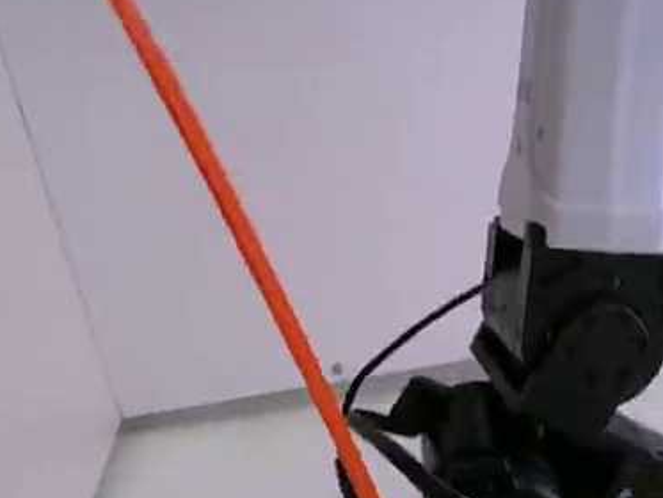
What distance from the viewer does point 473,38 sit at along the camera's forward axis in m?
0.790

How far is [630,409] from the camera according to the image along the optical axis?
2.791 ft

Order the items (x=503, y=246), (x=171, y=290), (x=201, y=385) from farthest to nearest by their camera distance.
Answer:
(x=201, y=385)
(x=171, y=290)
(x=503, y=246)

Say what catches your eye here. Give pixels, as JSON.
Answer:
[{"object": "held tie", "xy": [212, 176]}]

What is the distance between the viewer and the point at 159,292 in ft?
2.848

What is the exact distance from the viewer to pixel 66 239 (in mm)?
830

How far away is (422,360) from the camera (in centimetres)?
93.8

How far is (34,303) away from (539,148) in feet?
1.980

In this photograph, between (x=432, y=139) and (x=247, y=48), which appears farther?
(x=432, y=139)

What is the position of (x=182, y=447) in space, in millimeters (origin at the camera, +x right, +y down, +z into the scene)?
(-195, 258, 901)

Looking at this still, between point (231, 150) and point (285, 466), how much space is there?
1.266 ft

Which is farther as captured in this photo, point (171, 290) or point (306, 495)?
point (171, 290)

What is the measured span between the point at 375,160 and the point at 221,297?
25.9 cm

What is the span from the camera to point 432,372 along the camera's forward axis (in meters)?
0.947

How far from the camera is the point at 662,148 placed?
26.7 cm

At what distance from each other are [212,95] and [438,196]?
0.296 metres

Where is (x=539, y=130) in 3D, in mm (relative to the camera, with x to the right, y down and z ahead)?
(81, -47, 278)

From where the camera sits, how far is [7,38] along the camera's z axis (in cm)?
73.7
